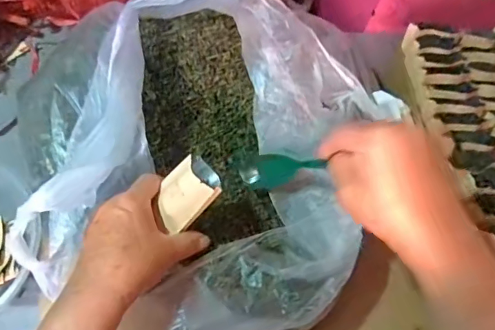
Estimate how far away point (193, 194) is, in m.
0.387
